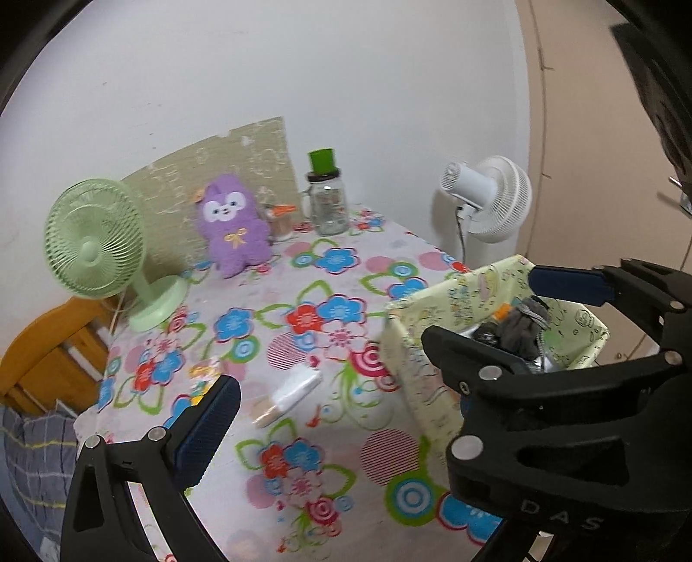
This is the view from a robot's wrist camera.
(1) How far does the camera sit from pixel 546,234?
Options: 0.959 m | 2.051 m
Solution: 0.959 m
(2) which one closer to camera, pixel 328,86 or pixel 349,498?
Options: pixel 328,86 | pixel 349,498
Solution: pixel 349,498
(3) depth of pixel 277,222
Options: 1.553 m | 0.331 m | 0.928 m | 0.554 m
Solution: 0.554 m
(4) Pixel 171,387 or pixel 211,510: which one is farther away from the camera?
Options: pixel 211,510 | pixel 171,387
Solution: pixel 171,387
